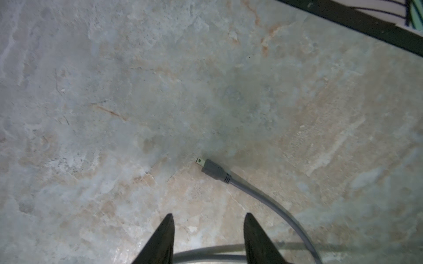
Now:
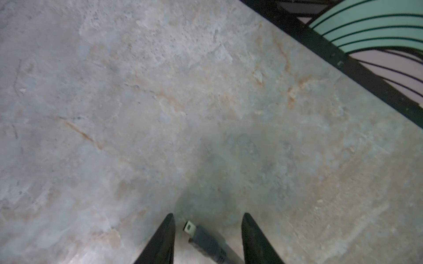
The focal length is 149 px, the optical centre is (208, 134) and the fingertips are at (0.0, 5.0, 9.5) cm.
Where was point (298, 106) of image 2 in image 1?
[272, 52]
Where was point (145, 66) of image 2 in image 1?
[142, 50]
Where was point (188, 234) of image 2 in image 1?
[200, 165]
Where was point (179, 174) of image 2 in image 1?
[186, 127]
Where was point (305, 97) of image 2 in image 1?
[277, 43]
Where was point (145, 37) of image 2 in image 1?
[137, 27]
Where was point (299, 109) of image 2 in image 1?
[273, 55]
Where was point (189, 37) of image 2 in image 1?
[171, 17]
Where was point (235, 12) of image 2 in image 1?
out of view
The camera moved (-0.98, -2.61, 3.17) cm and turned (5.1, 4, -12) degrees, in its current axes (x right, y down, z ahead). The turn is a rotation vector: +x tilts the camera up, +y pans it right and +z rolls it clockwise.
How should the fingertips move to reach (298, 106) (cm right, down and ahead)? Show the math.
In image 1: (272, 52)
Lens distortion: small
With the camera's turn undone = (272, 52) rotated by (-5.1, -4, 12) degrees = (271, 83)
Disparity in x = 271 - 298 = -27 px
Pixels from centre = 271 - 208 = 63 px
Depth = (focal length × move right - pixels from centre × move ahead) / disparity = (149 × (-0.98) - 63 × 3.17) / (-27) = (-146.02 - 199.71) / (-27) = -345.73 / (-27) = 12.8 cm
Right of the camera = (x - centre x) × depth / focal length = (298 - 208) × 12.8 / 149 = 7.7 cm
Down from the camera = (y - centre y) × depth / focal length = (106 - 134) × 12.8 / 149 = -2.4 cm
Offset = (right, down, depth) - fingertips = (7.7, -2.4, 12.8) - (0.0, 5.0, 9.5) = (7.7, -7.4, 3.3) cm
Would closing now pinch that exact spot? no
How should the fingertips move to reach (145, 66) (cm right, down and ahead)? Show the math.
In image 1: (142, 50)
Lens distortion: small, but non-square pixels can throw off triangulation
Depth by eye ≈ 10.8 cm
Right of the camera ≈ -4.6 cm
Down from the camera ≈ -4.7 cm
Offset = (right, down, depth) - fingertips = (-4.6, -4.7, 10.8) - (0.0, 5.0, 9.5) = (-4.6, -9.7, 1.3) cm
Would closing now pinch that exact spot? no
